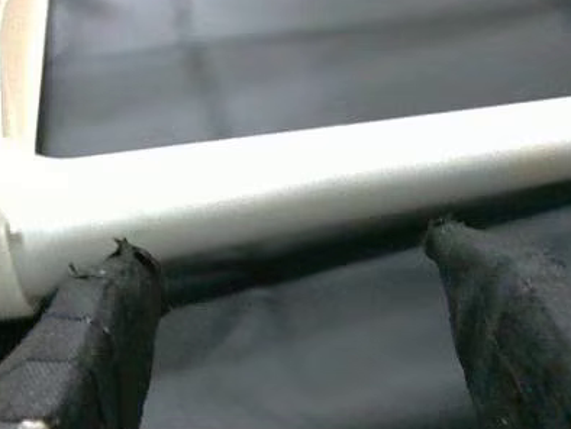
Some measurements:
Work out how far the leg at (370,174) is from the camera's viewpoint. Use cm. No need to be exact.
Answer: It's roughly 20 cm from the lens.
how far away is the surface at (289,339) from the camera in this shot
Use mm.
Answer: Estimated at 182 mm.
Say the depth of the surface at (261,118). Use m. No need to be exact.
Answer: It's 0.29 m away.
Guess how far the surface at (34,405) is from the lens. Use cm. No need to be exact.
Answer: Depth: 6 cm.
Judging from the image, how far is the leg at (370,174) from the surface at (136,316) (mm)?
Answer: Around 124 mm, point to point.
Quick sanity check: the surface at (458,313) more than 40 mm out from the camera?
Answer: Yes
